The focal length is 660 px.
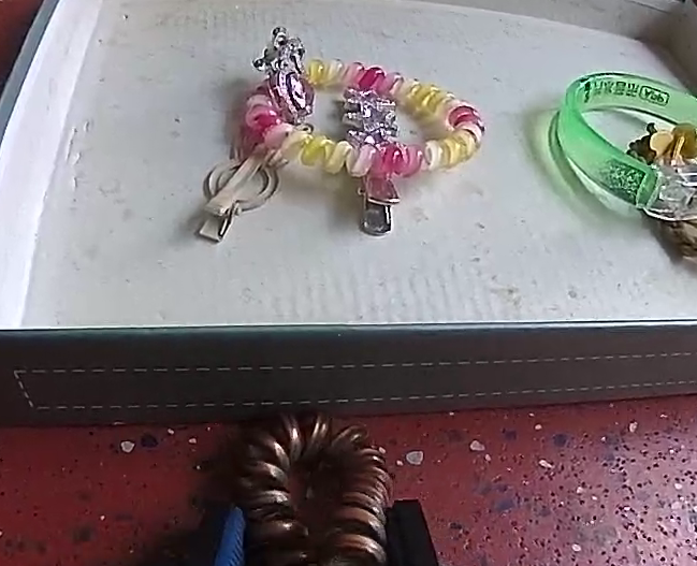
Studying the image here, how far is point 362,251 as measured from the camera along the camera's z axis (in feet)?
0.58

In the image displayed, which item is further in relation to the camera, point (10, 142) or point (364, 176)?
point (364, 176)

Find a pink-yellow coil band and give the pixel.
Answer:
[363, 127]

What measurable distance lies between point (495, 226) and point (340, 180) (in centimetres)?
4.7

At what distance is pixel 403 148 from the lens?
182 millimetres

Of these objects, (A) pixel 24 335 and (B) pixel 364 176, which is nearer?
(A) pixel 24 335

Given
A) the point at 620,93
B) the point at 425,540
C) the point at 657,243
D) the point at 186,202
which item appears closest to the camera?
the point at 425,540

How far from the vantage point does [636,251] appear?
0.19 metres

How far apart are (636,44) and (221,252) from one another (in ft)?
0.82

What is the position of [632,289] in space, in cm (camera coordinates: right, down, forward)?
(8.4, 0.1, 18.4)

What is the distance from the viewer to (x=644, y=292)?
0.18 m

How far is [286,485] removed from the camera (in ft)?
0.42

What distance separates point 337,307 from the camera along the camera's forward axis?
16.3 centimetres

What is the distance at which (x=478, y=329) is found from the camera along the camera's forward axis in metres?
0.12

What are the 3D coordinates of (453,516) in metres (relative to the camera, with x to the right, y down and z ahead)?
(0.023, 0.050, 0.135)

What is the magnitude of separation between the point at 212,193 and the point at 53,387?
3.13 inches

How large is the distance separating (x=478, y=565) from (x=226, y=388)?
64 millimetres

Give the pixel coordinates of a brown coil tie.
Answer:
(309,540)

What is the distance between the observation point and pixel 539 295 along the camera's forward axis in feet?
0.58
